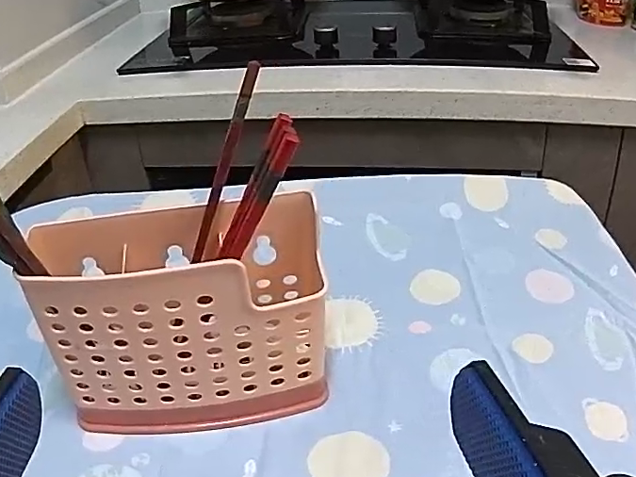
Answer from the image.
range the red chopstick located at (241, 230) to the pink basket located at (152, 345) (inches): 3.9
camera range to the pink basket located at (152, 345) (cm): 35.4
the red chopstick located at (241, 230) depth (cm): 31.9
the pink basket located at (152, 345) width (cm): 17.8
